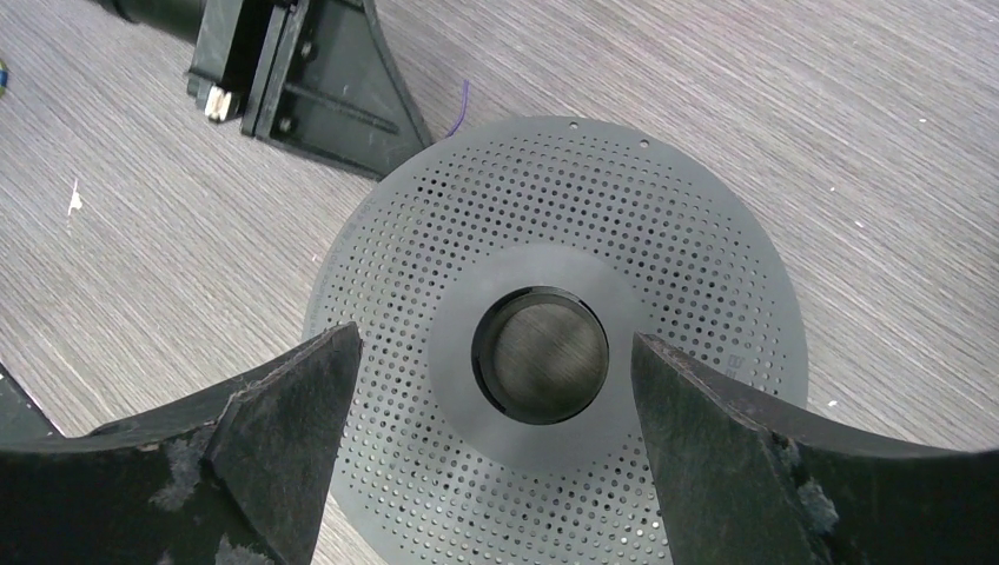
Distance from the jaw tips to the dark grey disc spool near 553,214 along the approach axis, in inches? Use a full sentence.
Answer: The approach depth from the fingertips to the dark grey disc spool near 553,214 is about 3 inches.
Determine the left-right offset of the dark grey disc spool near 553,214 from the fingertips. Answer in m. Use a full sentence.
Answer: Centering the tool tip on the dark grey disc spool near 553,214 calls for a sideways translation of 0.02 meters right.
